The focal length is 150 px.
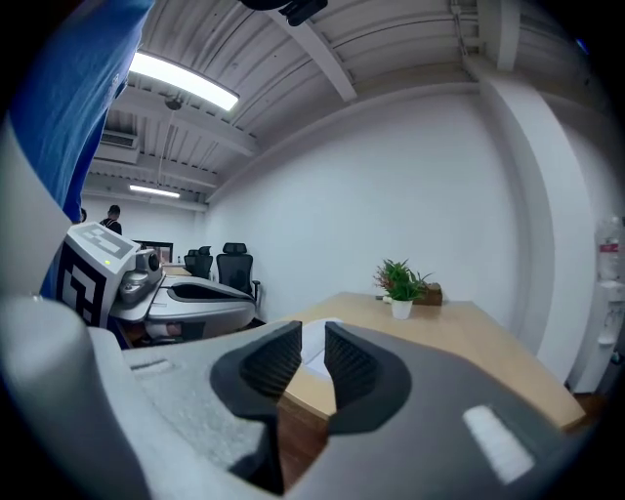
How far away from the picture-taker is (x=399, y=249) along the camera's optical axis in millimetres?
1027

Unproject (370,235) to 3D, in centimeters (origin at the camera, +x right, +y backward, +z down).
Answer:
(47.2, -116.5, -10.9)

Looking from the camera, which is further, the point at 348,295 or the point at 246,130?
the point at 246,130

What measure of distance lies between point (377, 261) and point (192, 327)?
3.944 ft

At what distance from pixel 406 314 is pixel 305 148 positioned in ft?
6.420

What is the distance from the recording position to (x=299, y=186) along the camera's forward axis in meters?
1.647

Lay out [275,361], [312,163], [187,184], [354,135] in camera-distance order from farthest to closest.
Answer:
1. [187,184]
2. [312,163]
3. [354,135]
4. [275,361]

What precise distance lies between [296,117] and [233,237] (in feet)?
7.388

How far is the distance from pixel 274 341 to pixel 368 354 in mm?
50

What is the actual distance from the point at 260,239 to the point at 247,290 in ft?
2.526

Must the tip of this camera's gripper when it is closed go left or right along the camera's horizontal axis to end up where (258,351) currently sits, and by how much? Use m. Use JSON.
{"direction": "left", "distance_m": 0.019}

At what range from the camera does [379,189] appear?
44.37 inches

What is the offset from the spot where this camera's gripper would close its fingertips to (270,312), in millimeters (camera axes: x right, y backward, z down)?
(-586, -1766, 808)

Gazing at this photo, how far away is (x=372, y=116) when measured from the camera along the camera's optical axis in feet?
3.742

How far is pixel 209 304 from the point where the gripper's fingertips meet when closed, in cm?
8.4

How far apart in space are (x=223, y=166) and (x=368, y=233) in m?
3.519

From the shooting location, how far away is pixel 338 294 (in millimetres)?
1151

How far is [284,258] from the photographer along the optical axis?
173.5 cm

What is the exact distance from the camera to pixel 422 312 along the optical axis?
26.51 inches

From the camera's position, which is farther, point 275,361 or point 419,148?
point 419,148

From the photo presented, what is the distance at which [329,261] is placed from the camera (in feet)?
4.528

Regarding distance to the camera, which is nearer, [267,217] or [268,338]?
[268,338]

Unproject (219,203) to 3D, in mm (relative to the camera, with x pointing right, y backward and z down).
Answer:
(-2348, -3213, -1134)

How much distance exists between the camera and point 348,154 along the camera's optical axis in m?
1.297

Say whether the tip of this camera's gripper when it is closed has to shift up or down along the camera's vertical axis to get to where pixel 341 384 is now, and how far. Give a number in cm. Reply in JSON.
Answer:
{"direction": "down", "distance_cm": 3.7}

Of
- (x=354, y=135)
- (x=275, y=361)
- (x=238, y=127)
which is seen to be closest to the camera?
(x=275, y=361)

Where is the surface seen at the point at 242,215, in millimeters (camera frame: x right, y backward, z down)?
(-1244, -2402, -593)
